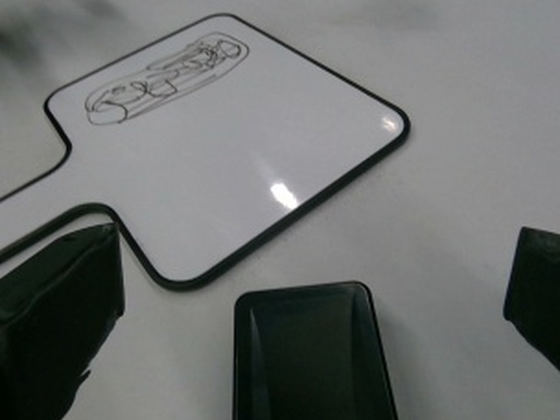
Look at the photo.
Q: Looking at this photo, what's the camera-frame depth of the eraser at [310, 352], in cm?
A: About 12.7 centimetres from the camera.
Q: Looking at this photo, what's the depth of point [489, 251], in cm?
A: About 17.2 centimetres from the camera.
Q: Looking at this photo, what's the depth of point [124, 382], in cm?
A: About 15.5 centimetres from the camera.
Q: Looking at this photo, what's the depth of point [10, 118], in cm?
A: About 27.7 centimetres from the camera.
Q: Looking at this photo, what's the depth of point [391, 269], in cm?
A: About 17.1 centimetres from the camera.
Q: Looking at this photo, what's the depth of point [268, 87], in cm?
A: About 25.3 centimetres from the camera.
